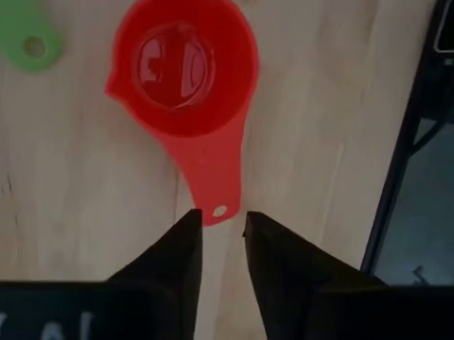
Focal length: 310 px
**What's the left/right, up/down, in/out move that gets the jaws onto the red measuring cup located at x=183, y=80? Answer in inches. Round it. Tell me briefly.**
Should be 1 inch left, 2 inches up and 4 inches forward.

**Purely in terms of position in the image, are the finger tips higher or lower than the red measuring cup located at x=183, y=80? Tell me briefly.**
In the image, the finger tips appear lower than the red measuring cup located at x=183, y=80.

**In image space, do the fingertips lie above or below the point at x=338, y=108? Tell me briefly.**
The fingertips appear below the point at x=338, y=108 in the 2D image.

